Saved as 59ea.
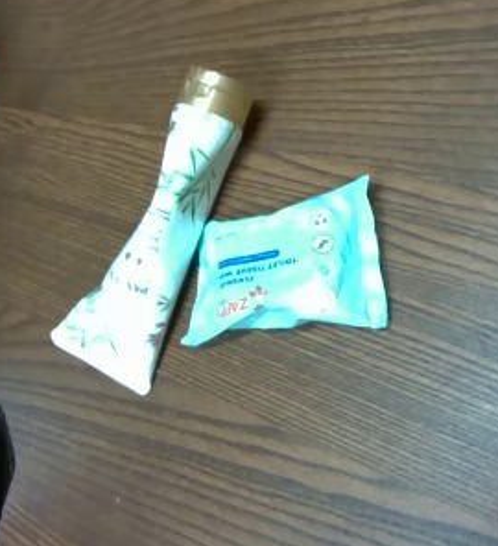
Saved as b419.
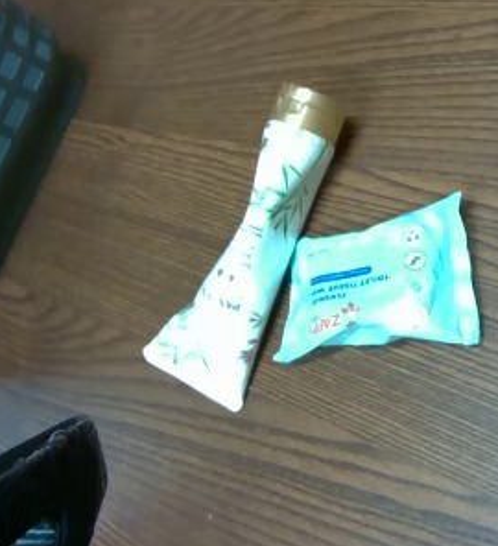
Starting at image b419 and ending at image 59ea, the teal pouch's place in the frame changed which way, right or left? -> Left.
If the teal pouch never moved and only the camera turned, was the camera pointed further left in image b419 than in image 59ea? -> Yes.
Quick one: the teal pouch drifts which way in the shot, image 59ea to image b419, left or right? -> Right.
